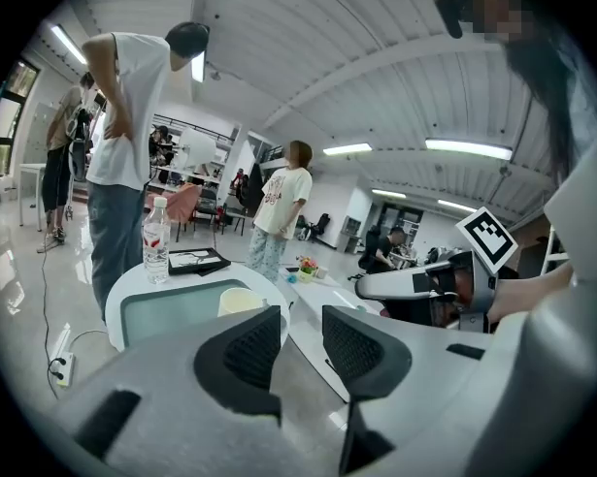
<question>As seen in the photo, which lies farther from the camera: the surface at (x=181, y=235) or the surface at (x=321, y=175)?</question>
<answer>surface at (x=321, y=175)</answer>
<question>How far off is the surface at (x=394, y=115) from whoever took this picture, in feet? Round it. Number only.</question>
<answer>5</answer>
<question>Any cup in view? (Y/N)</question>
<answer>Y</answer>
